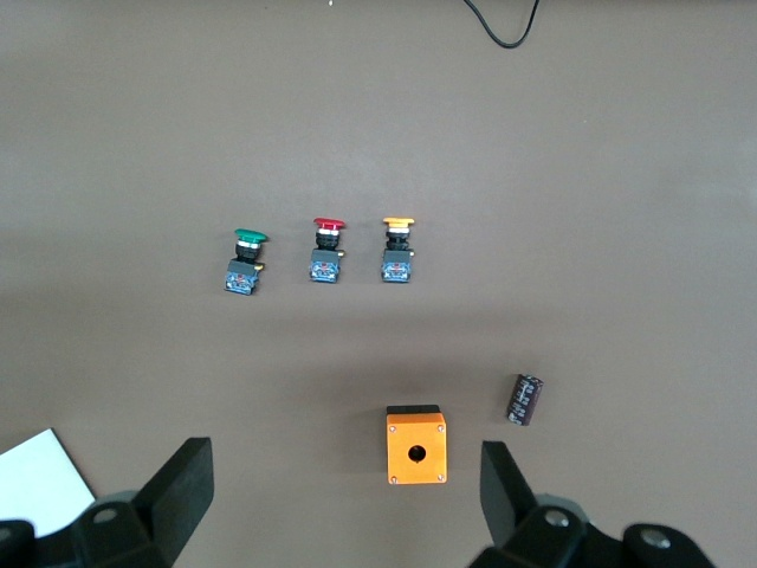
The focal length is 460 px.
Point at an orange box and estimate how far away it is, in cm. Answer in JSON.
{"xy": [416, 428], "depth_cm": 55.8}
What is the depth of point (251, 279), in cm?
57.0
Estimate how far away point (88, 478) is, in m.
0.625
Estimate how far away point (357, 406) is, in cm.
61.9
